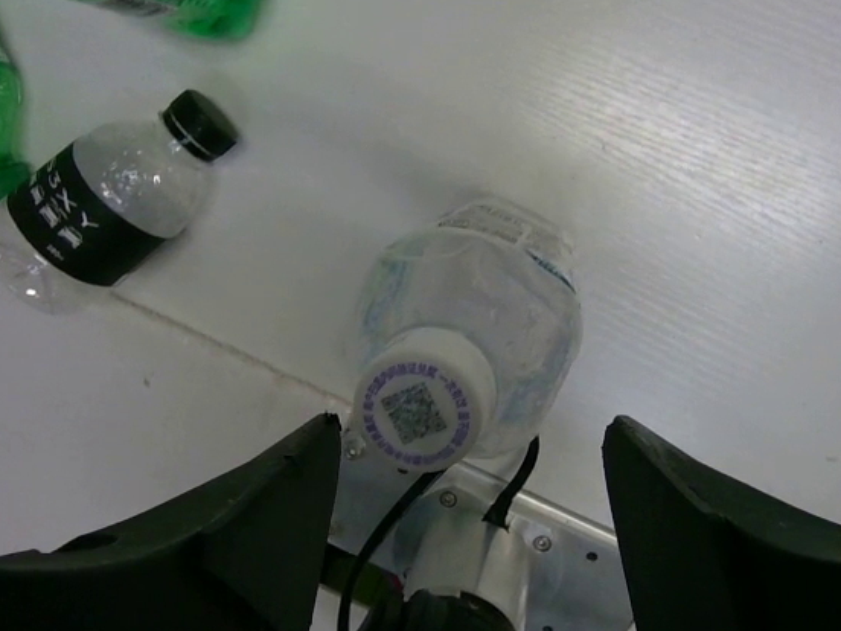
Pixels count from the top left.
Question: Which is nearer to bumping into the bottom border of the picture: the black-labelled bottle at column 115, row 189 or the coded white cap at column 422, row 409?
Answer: the coded white cap

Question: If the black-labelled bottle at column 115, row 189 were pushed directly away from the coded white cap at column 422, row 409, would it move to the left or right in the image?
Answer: left

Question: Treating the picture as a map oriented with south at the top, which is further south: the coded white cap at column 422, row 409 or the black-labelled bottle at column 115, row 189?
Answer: the black-labelled bottle

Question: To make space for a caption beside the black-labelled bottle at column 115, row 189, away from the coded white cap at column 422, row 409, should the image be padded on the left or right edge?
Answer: left

